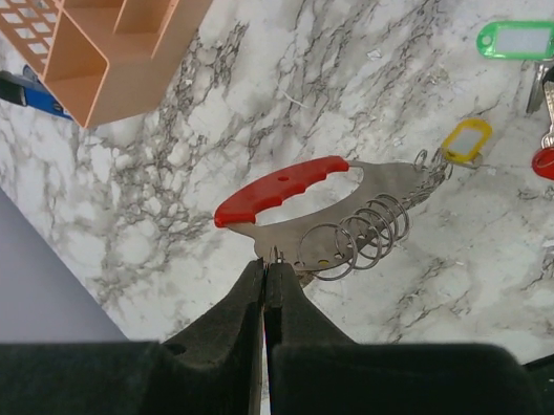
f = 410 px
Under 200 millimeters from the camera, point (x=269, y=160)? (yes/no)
no
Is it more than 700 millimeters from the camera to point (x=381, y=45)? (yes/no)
no
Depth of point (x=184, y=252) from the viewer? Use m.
0.523 meters
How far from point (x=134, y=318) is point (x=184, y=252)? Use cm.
20.8 centimeters
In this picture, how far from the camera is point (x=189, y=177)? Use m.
0.467 meters
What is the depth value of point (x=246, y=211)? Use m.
0.204 meters
